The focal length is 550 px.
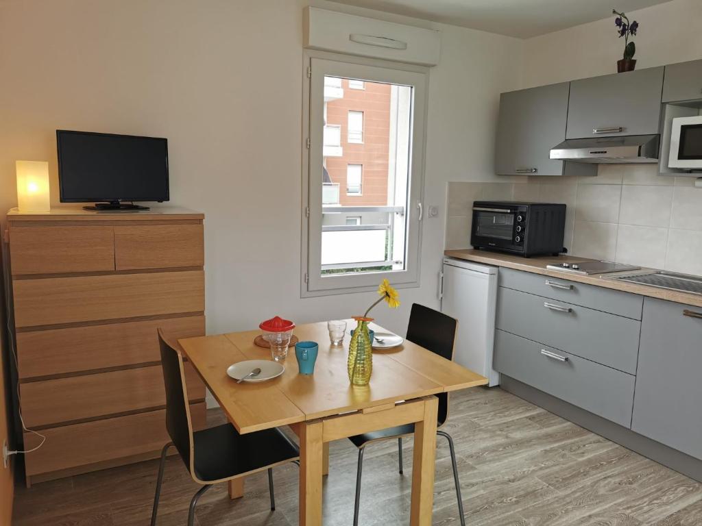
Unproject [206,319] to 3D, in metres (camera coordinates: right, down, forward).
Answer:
(-0.92, 0.36, 3.52)

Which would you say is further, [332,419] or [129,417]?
[129,417]

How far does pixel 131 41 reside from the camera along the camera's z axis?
3.10 m

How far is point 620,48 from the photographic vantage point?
382 cm

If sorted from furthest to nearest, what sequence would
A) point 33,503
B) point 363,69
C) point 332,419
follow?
point 363,69, point 33,503, point 332,419

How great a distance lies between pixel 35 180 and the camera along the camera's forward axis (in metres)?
2.63

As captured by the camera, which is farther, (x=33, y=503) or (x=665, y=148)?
(x=665, y=148)

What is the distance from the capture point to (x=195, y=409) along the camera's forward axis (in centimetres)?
305

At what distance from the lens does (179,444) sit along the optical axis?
2.02 m

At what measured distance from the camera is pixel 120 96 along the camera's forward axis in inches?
123

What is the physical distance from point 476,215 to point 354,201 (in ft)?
3.61

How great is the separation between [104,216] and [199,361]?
924 mm

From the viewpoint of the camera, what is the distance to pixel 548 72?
438 cm

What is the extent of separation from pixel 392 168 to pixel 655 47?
6.20 ft

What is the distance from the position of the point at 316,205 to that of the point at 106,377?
1.71 meters

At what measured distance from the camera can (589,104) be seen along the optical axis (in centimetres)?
366

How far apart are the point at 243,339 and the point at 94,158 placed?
1.26 m

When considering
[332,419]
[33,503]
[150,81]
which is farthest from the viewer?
[150,81]

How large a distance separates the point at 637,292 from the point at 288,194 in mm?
2193

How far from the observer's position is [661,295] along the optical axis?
2928 millimetres

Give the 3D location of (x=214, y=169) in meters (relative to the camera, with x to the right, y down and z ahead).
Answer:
(-0.85, -0.58, 3.42)

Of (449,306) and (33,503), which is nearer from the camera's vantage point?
(33,503)

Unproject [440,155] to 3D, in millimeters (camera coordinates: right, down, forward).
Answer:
(695, -839, 4281)
